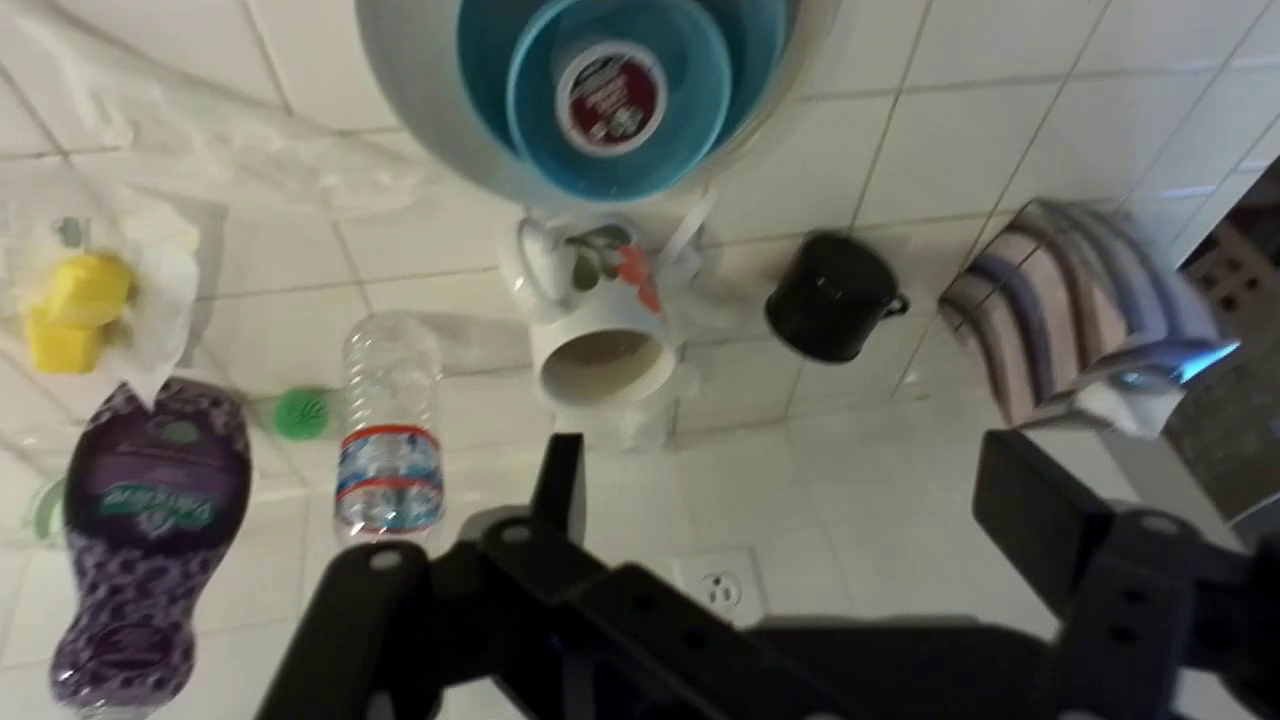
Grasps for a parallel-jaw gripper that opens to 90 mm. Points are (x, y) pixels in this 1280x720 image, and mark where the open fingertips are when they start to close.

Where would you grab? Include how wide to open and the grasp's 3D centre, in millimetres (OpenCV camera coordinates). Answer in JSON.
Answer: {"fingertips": [[314, 478], [468, 488]], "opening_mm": 87, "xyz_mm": [-145, 69, 425]}

